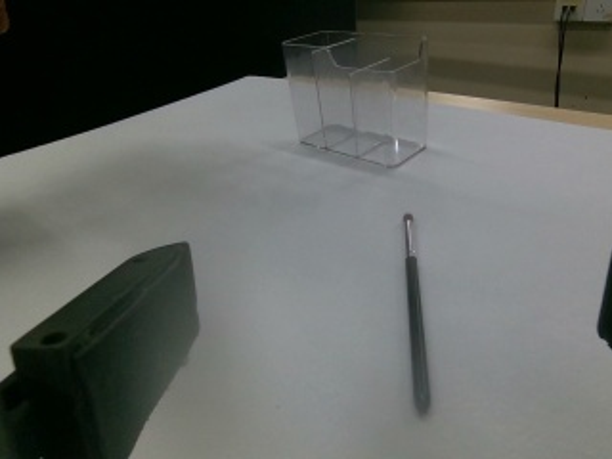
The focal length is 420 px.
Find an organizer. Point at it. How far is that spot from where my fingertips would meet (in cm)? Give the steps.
Where the fingertips would meet: at (391, 253), depth ≈ 11.2 cm
Organizer: at (354, 71), depth ≈ 34.1 cm
Ahead = object depth − fingertip depth = 34.1 − 11.2 = 22.9 cm
Right of the fingertips ≈ -1.2 cm
Down from the fingertips ≈ -13.6 cm
Total distance = √(ahead² + right² + down²) = √(22.9² + (-1.2)² + (-13.6)²) = 26.7 cm
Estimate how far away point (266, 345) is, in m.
0.22
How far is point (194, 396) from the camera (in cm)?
19.7
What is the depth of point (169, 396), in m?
0.20
